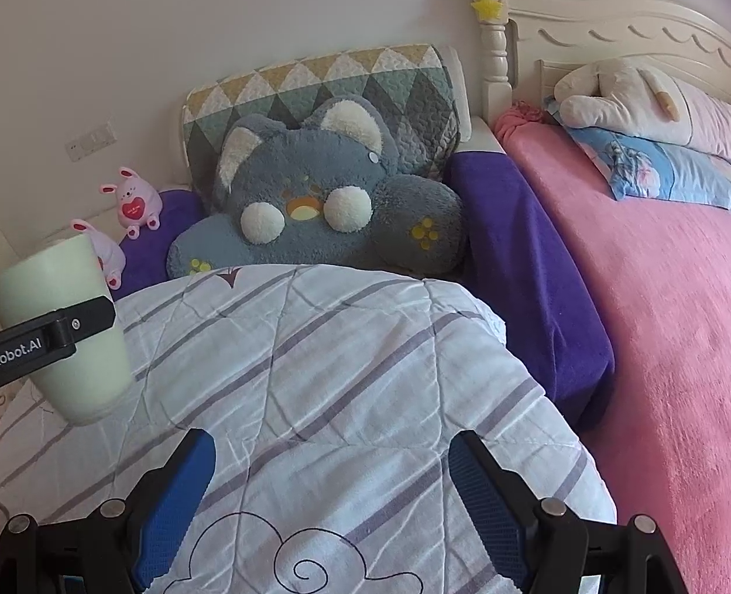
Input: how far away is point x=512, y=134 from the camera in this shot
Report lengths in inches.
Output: Close to 31.1 in.
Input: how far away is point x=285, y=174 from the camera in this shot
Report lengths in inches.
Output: Close to 27.1 in.
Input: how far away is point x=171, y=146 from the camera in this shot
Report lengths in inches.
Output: Close to 31.5 in.
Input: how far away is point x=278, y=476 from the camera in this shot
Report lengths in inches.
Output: Close to 7.0 in.
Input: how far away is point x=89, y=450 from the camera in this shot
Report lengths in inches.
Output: Close to 7.7 in.
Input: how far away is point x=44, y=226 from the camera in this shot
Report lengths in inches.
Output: Close to 45.8 in.
